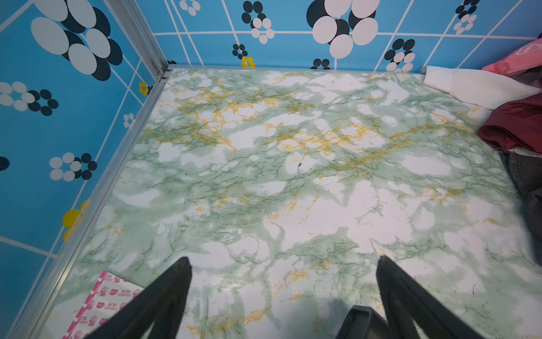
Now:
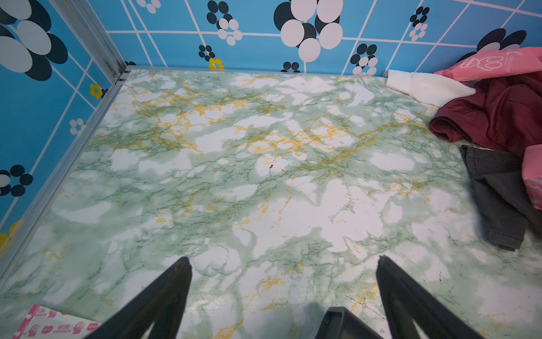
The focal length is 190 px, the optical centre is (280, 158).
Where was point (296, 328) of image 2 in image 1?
[321, 320]
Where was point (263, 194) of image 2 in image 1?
[291, 191]
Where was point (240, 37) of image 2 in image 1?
[272, 35]
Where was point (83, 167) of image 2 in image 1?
[135, 158]
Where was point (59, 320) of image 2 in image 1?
[122, 285]
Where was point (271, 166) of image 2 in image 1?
[299, 164]
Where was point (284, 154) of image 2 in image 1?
[312, 153]
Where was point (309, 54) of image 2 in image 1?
[341, 51]
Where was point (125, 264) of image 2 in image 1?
[171, 245]
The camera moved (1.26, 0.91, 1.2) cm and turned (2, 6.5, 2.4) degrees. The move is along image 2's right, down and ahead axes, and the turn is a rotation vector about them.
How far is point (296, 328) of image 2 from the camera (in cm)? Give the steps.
In image 1: (321, 320)
Lens distortion: small, but non-square pixels can throw off triangulation
Depth by eye ≈ 22.3 cm
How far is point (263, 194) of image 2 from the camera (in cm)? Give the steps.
In image 1: (291, 191)
Lens distortion: small
Without the rotation = (291, 191) rotated by (-2, -6.5, -2.4) degrees = (271, 198)
Disparity in x = 271 − 263 = 8 px, too small to triangulate
Depth by eye ≈ 30.5 cm
